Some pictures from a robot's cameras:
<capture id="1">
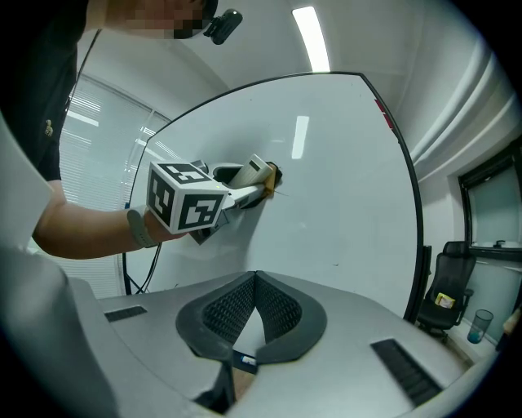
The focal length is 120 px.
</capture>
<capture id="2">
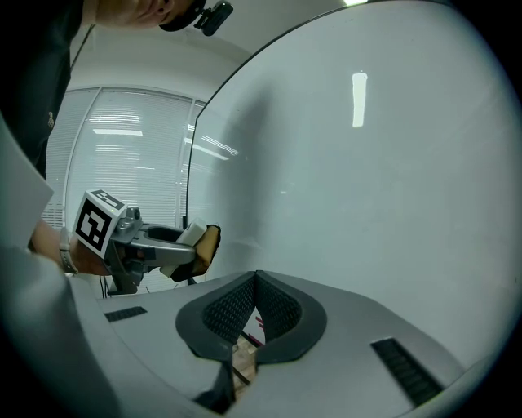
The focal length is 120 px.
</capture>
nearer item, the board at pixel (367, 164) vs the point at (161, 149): the board at pixel (367, 164)
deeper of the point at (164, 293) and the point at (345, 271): the point at (345, 271)
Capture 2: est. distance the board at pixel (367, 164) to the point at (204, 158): 499 mm
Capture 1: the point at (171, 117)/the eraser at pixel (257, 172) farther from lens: the point at (171, 117)
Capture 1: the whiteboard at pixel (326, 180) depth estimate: 221 mm
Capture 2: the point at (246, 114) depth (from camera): 271 mm
